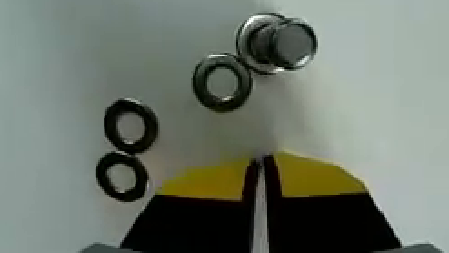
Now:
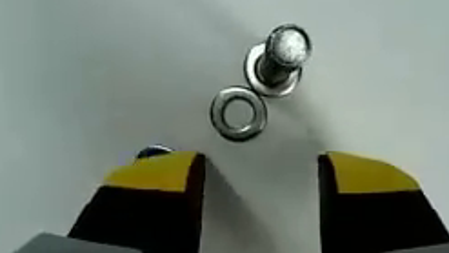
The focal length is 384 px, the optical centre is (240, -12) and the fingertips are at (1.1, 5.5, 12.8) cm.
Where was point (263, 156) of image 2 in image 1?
[239, 129]
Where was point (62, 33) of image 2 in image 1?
out of view
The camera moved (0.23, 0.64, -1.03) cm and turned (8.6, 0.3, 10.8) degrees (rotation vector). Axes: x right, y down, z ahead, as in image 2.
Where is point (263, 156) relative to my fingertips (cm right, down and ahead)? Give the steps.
In image 1: (239, 129)
Lens distortion: too large to triangulate
Depth ≈ 12.5 cm
Right of the camera ≈ 0.8 cm
Down from the camera ≈ 5.9 cm
Offset = (right, down, depth) − fingertips = (0.8, 5.9, 12.5) − (1.1, 5.5, 12.8) = (-0.3, 0.4, -0.3) cm
If I closed now, would that point be between the fingertips? yes
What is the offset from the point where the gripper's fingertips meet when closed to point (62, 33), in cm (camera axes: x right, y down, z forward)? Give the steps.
In image 1: out of view, so can't triangulate
Depth ≈ 13.9 cm
Right of the camera ≈ -7.0 cm
Down from the camera ≈ 1.8 cm
Offset = (right, down, depth) − fingertips = (-7.0, 1.8, 13.9) − (1.1, 5.5, 12.8) = (-8.1, -3.7, 1.1) cm
If I closed now, would that point be between the fingertips? no
